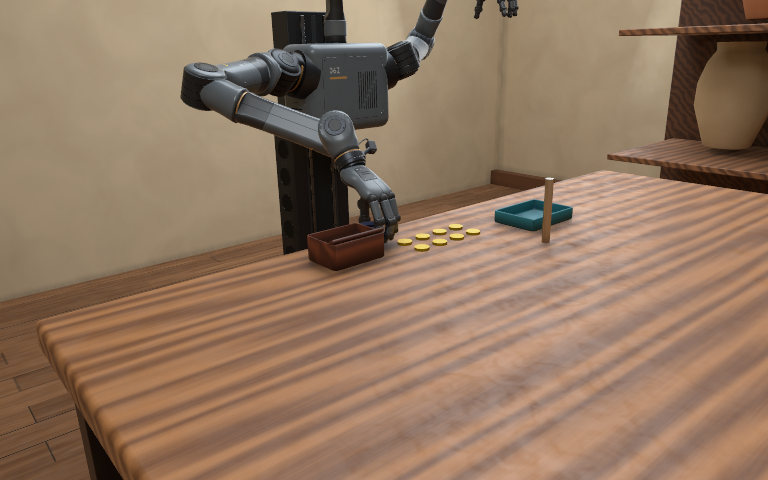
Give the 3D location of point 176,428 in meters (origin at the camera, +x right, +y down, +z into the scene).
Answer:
(-0.220, 0.200, 0.627)

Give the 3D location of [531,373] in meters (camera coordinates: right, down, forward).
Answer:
(0.179, 0.162, 0.716)

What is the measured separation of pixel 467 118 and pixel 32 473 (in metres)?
3.939

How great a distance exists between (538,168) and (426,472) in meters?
4.616

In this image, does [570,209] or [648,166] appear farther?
[648,166]

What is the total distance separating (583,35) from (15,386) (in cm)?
412.3

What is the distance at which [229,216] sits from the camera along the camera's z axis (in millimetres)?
3656

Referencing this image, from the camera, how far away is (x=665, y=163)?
2.811 m

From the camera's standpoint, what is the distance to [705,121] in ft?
9.556

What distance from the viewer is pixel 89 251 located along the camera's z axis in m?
3.167

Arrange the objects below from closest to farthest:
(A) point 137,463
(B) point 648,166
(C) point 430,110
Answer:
(A) point 137,463 < (B) point 648,166 < (C) point 430,110

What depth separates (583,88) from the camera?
4.459 meters

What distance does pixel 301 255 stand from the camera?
1147 millimetres

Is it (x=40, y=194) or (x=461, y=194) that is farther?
(x=461, y=194)

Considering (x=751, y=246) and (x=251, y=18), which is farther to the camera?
(x=251, y=18)

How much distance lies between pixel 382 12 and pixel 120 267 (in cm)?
238.0

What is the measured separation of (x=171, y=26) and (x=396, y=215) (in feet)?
8.444

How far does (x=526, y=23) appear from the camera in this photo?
4713 mm

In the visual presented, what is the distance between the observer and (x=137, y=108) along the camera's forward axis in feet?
10.383

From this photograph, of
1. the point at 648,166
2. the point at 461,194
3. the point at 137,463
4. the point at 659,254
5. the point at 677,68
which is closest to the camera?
the point at 137,463

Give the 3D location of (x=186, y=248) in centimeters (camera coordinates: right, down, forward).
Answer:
(-117.5, 5.1, 352.0)

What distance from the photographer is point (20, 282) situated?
9.794 ft

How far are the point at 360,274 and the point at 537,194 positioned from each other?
718mm
